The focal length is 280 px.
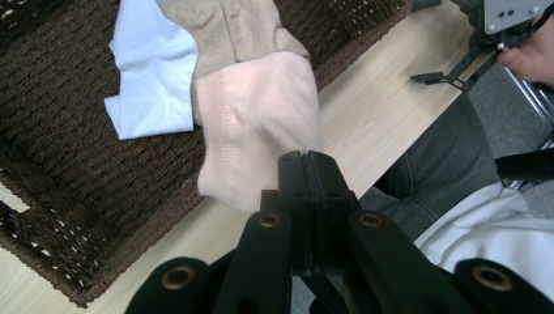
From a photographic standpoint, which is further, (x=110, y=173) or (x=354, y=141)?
(x=354, y=141)

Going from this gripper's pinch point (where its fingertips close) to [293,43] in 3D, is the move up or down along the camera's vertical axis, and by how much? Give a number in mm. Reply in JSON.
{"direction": "up", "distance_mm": 135}

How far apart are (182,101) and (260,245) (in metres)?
0.282

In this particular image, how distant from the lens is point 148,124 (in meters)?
0.314

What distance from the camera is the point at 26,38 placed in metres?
0.297

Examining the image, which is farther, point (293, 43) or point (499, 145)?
point (499, 145)

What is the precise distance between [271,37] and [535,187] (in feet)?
5.214

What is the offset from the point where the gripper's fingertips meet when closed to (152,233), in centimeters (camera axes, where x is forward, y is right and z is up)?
(12.2, -11.4, -5.6)

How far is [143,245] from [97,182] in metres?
0.138

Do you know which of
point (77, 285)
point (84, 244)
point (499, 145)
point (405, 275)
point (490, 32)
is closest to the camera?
point (405, 275)

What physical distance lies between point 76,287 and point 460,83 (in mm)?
462

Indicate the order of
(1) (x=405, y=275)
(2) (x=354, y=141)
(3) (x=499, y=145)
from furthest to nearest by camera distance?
1. (3) (x=499, y=145)
2. (2) (x=354, y=141)
3. (1) (x=405, y=275)

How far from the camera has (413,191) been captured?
539mm

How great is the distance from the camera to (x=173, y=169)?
33.3 cm

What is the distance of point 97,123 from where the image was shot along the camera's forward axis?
1.034ft

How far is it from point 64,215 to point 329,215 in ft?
0.960

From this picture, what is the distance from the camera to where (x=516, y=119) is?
129.0 cm

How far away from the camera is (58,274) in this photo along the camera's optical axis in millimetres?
215

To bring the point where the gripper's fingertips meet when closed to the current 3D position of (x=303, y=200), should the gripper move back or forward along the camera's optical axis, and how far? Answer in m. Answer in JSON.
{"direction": "back", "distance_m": 0.033}

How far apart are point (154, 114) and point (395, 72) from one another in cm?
31.8

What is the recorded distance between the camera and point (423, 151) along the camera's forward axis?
523mm

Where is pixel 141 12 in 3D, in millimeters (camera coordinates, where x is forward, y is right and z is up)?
(295, -142, 152)

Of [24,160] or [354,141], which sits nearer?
[24,160]

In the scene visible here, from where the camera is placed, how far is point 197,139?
337mm

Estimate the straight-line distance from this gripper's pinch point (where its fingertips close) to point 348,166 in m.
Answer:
0.286

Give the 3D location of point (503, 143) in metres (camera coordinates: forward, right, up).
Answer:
(1.281, 1.032, 0.064)

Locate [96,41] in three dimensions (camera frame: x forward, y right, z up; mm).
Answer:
(311, -200, 128)
